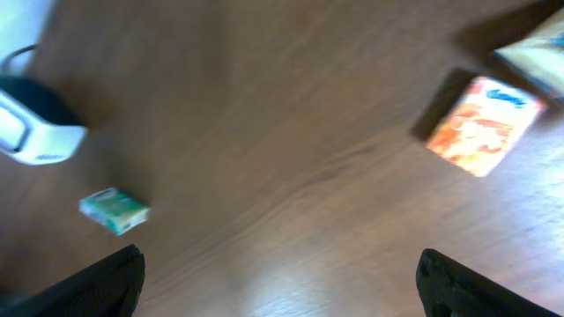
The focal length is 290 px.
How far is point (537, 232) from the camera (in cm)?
27.4
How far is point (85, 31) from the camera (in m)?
0.391
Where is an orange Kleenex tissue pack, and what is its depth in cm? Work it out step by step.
Location: (478, 132)
Edge pixels: (456, 103), (512, 146)
Size in pixels = sqrt((512 - 456)^2 + (146 - 103)^2) = 71 px
True size: about 5.7 cm
Distance from the camera = focal length * true size / size in pixels = 290 * 5.7 / 71 = 23.3 cm
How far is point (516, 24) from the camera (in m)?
0.238
